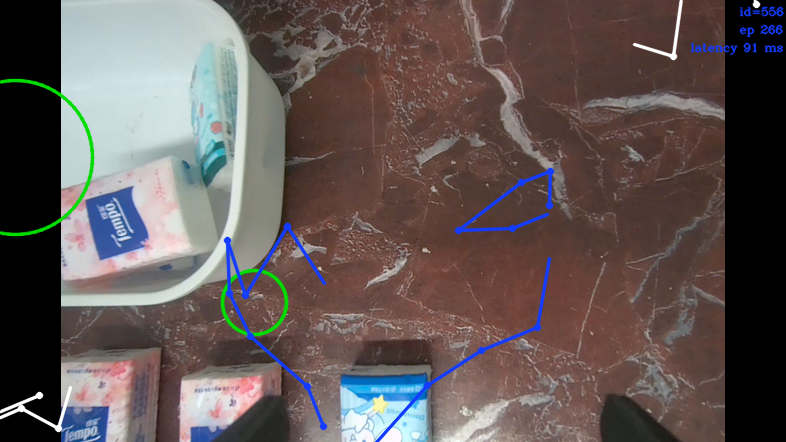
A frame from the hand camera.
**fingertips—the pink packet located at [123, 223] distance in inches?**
8.0 in

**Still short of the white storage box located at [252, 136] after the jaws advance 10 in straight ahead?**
Nope

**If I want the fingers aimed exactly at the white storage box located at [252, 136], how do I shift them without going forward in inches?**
4.2 in to the left / 1.8 in up

